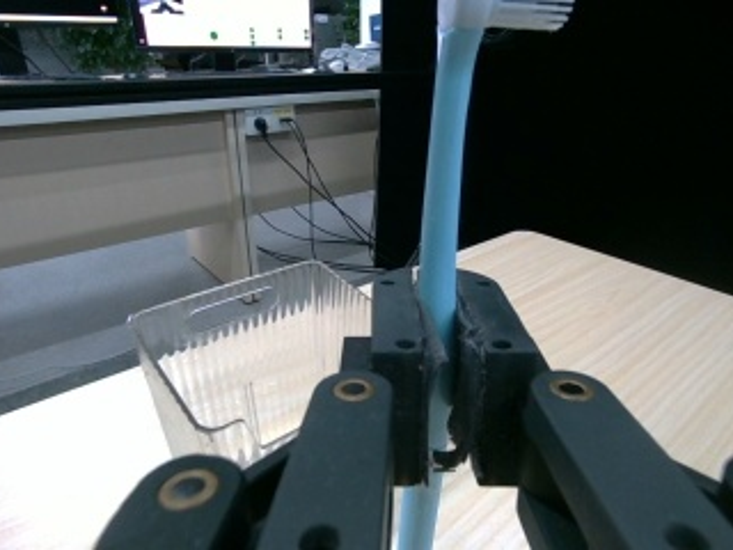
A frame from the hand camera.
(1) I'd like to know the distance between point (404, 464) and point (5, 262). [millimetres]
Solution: The actual distance between point (404, 464) and point (5, 262) is close to 1605 millimetres.
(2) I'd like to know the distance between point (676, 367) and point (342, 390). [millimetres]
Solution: The actual distance between point (676, 367) and point (342, 390) is close to 418 millimetres.
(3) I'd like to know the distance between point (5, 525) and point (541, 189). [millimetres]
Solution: The actual distance between point (5, 525) and point (541, 189) is close to 1212 millimetres.
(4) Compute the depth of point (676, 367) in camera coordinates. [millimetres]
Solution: Measured from the camera, point (676, 367) is 395 millimetres away.
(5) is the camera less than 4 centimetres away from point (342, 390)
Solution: No.
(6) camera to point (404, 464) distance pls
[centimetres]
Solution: The camera is separated from point (404, 464) by 8.2 centimetres.
